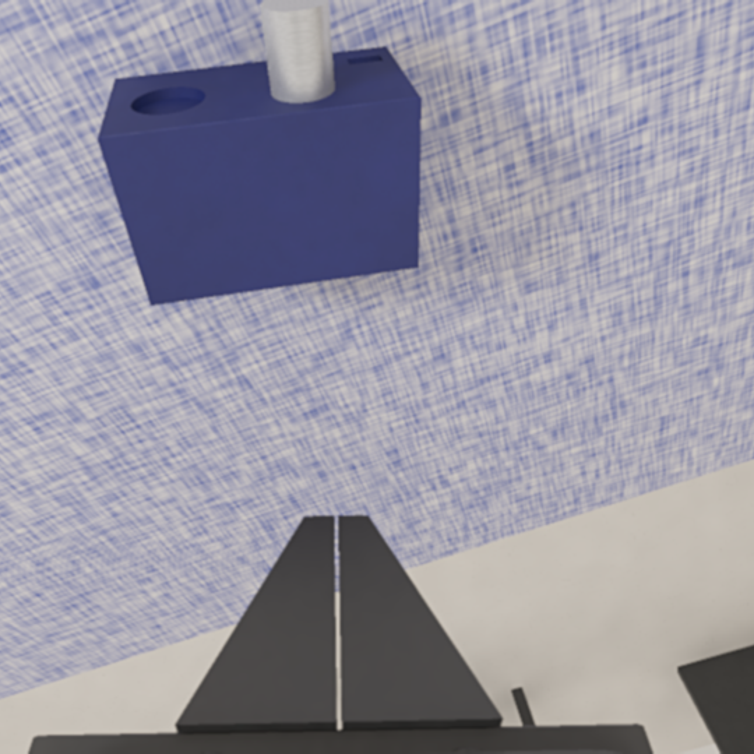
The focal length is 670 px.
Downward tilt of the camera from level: 46 deg
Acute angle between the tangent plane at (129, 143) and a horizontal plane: 0 deg
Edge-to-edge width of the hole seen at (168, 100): 1 in
